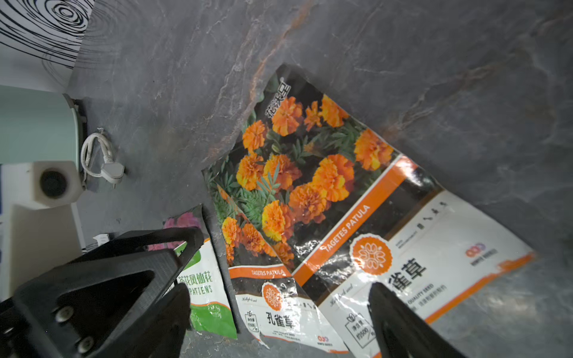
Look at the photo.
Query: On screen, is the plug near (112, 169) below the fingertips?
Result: No
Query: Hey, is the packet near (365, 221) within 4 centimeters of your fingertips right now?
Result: No
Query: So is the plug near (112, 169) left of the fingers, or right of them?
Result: left
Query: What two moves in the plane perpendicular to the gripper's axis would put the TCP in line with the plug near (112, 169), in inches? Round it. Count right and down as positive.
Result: (-11, 2)
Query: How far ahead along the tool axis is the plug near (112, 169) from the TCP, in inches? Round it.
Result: 10
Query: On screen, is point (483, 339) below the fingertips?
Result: Yes
